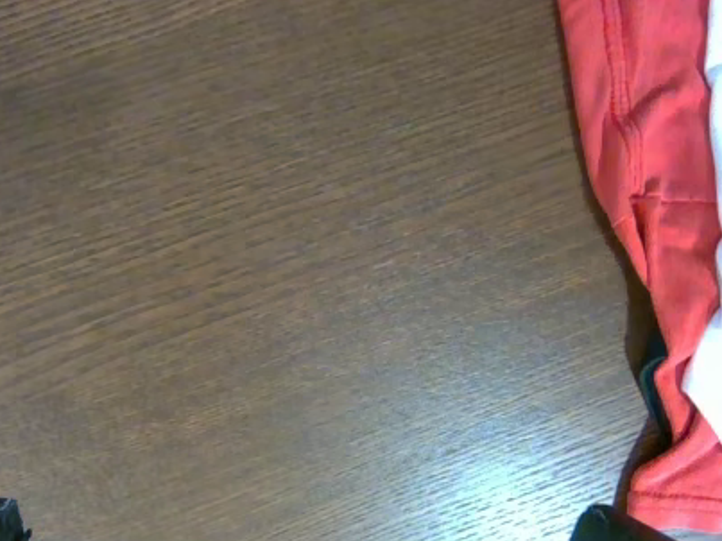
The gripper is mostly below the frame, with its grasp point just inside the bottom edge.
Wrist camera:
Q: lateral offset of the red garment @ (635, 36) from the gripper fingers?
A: 13.0 cm right.
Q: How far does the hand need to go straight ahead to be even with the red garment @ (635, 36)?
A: ~17.8 cm.
